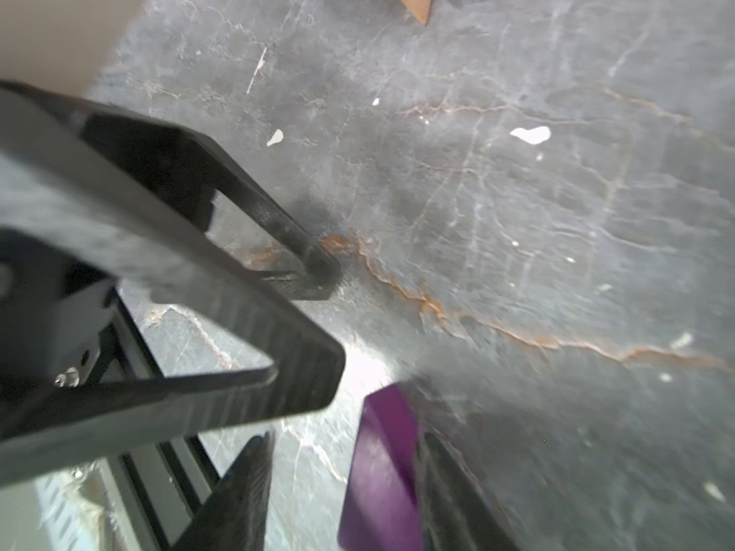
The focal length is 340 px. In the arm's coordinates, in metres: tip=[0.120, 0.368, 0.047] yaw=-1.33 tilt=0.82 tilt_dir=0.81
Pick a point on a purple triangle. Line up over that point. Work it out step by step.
Purple triangle: at (384, 479)
Spot straight below the gripper: (358, 442)
Error right in the picture ≈ 0.009 m
Error up in the picture ≈ -0.007 m
Picture right, in the arm's axes = (cos(yaw), sin(yaw)) = (cos(-1.33), sin(-1.33)) = (0.238, -0.971)
Picture up, in the arm's axes = (-sin(yaw), cos(yaw)) = (0.971, 0.238)
Move = error right × picture right + error up × picture up = 0.009 × (0.238, -0.971) + (-0.007) × (0.971, 0.238) = (-0.005, -0.010) m
Goal = tip + move = (0.120, 0.368) + (-0.005, -0.010) = (0.115, 0.358) m
Distance to move = √((-0.005)² + (-0.010)²) = 0.011 m
Lined up to begin with (within 0.02 m)? 0.011 < 0.02, so yes
